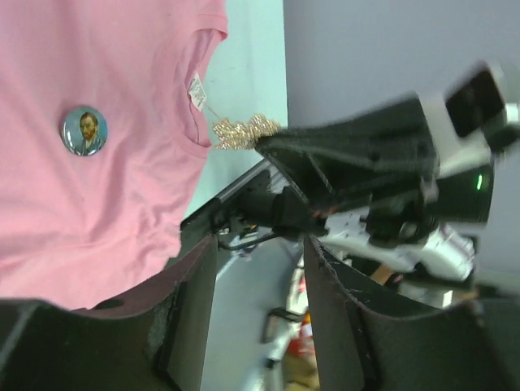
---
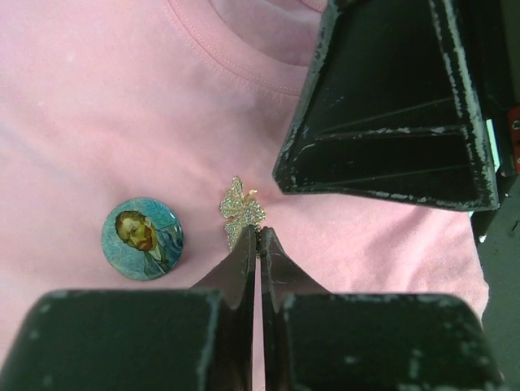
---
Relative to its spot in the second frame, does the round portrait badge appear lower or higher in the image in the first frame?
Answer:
Higher.
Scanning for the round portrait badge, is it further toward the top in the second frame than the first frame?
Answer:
No.
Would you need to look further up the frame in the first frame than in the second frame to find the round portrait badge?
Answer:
Yes.
